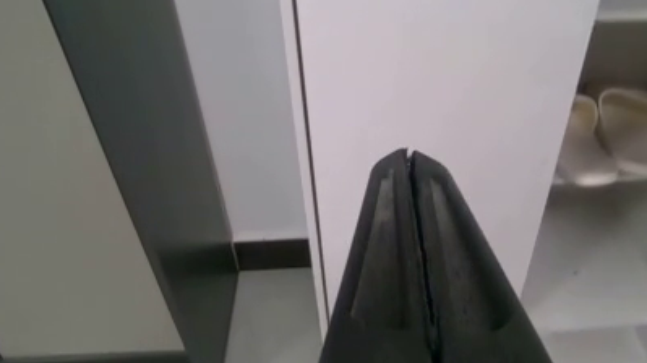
**Question:** Nearer to camera: the surface at column 605, row 222, or the surface at column 521, row 127?
**Answer:** The surface at column 521, row 127.

**Question:** camera to the spot at pixel column 449, row 72 distance pls
**Answer:** 436 mm.

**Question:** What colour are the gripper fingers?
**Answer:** Black

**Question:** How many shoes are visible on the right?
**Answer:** Two

**Question:** What distance is the surface at column 119, row 7 from the camera at?
**Answer:** 523 mm.

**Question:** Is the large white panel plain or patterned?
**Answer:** Plain

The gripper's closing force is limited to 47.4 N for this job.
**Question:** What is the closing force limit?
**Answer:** The closing force limit is 47.4 N.

